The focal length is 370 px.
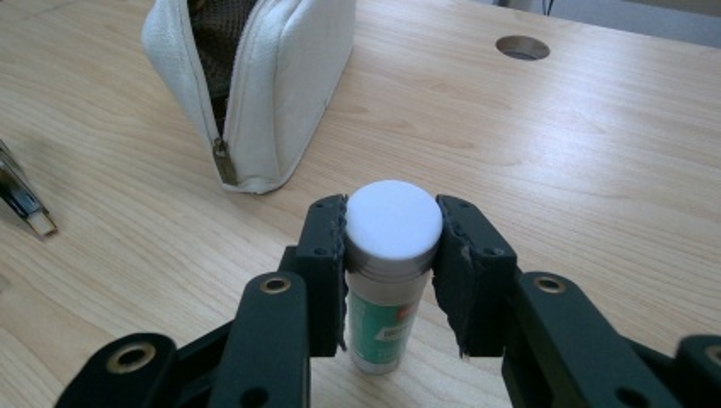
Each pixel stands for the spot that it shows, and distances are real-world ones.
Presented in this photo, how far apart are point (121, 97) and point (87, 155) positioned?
0.070m

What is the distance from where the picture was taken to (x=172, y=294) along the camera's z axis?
18.4 centimetres

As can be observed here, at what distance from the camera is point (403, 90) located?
0.989 ft

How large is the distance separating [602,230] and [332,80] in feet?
0.671

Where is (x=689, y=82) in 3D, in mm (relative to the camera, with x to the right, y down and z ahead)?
(281, -104, 312)

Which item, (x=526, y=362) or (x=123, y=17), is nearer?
(x=526, y=362)

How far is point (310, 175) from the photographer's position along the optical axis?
0.783 ft

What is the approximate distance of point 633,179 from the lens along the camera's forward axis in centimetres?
23.6

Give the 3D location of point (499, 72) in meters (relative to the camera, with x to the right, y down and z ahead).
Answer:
(0.123, -0.116, 0.321)

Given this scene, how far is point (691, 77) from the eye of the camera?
1.040 ft

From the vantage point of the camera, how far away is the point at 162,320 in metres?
0.176

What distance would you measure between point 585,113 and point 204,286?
0.294m

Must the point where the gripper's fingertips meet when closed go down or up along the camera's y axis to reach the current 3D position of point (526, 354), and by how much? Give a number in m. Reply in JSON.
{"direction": "down", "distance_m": 0.021}

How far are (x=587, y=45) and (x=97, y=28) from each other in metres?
0.493

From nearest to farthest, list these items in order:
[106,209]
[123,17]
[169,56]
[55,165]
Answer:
[169,56], [106,209], [55,165], [123,17]

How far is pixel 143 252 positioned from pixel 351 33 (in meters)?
0.238

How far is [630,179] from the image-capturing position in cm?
23.6

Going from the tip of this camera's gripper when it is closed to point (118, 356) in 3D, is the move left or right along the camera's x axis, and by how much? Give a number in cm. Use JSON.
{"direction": "left", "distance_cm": 4.6}

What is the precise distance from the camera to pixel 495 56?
33.9 cm

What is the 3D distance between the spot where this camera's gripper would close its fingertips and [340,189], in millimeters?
121

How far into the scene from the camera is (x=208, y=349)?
6.6 centimetres

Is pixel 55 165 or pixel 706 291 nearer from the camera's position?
pixel 706 291

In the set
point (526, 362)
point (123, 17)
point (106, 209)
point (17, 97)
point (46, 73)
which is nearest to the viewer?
point (526, 362)

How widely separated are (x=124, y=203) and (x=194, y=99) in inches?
3.60

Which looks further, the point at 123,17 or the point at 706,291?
the point at 123,17

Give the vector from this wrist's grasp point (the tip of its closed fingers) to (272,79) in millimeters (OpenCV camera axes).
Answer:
(-48, -66, 56)

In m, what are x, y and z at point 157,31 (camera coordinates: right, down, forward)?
(-0.093, -0.080, 0.168)
